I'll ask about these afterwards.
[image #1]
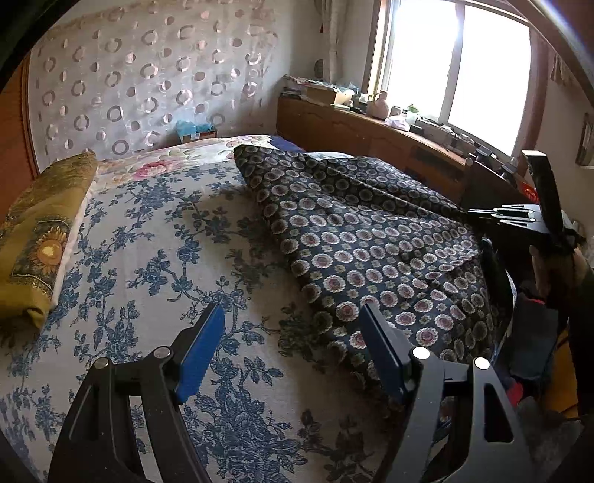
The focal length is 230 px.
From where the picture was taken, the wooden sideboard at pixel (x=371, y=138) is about 1443 mm away.
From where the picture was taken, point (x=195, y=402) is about 114 mm away.
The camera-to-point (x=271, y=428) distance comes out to 109 mm.
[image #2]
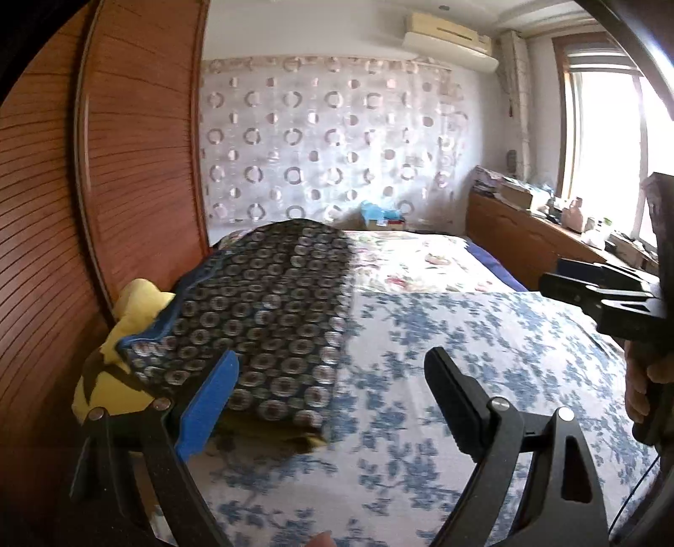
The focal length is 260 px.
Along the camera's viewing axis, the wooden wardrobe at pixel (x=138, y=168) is 606 mm out.
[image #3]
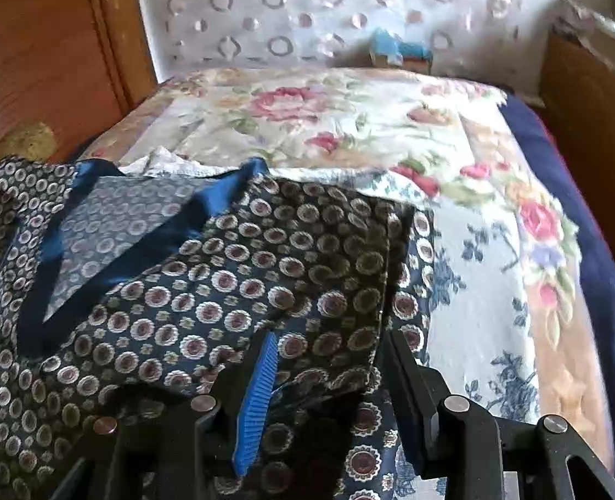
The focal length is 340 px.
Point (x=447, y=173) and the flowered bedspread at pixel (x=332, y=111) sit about 430 mm from each other.
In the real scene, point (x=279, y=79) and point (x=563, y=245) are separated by 1130 mm, point to point.
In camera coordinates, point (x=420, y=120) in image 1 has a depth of 1385 mm.
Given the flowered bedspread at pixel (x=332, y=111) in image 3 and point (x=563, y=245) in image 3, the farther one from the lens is the flowered bedspread at pixel (x=332, y=111) in image 3.
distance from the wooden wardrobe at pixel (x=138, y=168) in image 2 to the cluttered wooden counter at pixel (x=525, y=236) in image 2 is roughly 2211 mm
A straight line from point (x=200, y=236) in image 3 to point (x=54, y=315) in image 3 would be 149 mm long.
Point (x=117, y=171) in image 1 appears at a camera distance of 932 mm.
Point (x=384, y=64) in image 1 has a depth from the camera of 1479 mm.
